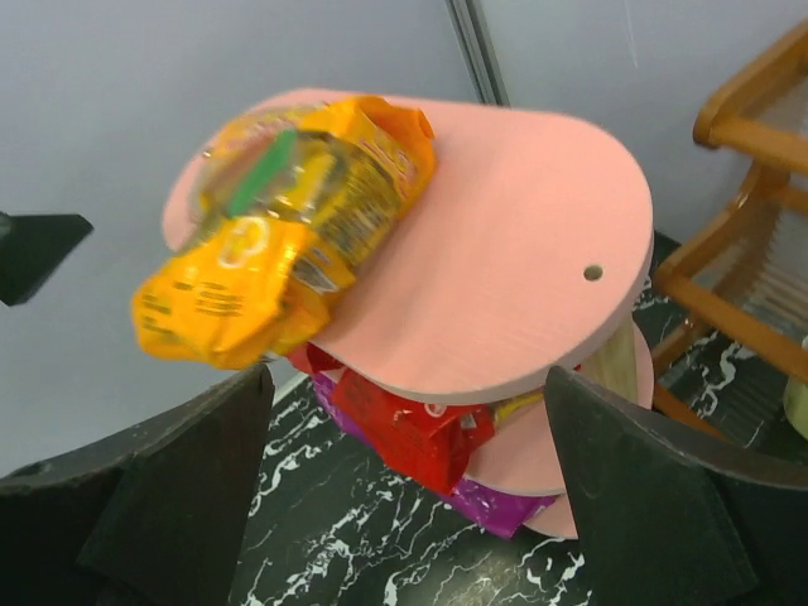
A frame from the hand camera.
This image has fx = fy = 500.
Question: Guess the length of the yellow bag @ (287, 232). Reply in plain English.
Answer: 16.6 centimeters or so.

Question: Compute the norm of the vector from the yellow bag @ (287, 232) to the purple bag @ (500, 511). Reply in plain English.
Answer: About 34.2 centimeters.

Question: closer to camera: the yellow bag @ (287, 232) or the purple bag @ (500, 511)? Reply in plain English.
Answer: Closer: the yellow bag

